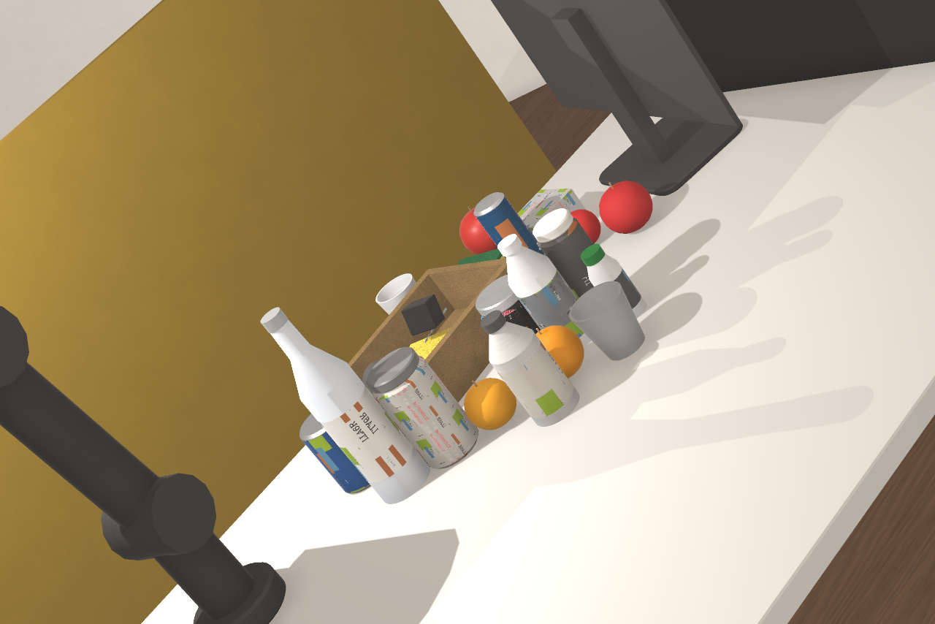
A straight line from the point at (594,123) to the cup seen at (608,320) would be 9 feet long.
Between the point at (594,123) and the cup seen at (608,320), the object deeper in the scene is the point at (594,123).
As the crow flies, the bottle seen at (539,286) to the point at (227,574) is 2 feet.
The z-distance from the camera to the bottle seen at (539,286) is 7 feet.
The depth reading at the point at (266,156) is 9 feet.
